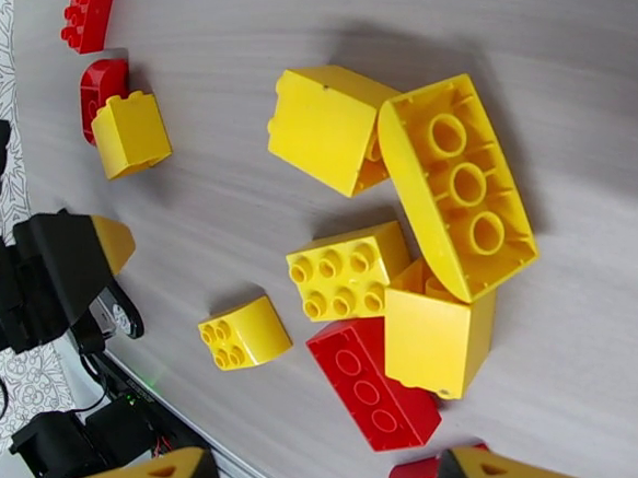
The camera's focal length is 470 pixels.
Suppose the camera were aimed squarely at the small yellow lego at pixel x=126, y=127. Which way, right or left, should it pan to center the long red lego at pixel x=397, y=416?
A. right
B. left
A. right
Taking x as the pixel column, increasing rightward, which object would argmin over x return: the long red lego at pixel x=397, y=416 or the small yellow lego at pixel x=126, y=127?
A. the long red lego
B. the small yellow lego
B. the small yellow lego
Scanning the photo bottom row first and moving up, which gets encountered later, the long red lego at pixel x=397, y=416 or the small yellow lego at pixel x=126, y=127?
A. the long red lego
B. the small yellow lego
B. the small yellow lego
